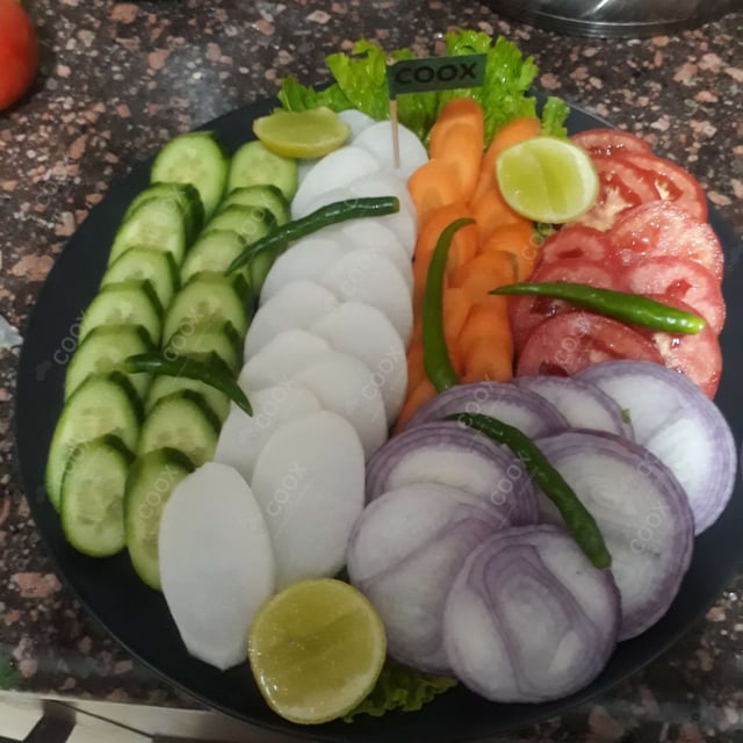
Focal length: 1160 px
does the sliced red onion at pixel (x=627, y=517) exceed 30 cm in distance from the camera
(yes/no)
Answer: yes
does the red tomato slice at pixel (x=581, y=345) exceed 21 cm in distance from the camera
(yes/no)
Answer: yes
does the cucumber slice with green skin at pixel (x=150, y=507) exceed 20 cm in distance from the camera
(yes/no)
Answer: yes
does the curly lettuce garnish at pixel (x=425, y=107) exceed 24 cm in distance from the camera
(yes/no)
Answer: yes
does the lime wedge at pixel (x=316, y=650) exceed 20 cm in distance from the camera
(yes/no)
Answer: yes
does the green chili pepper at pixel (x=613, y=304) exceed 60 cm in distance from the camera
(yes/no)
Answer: no
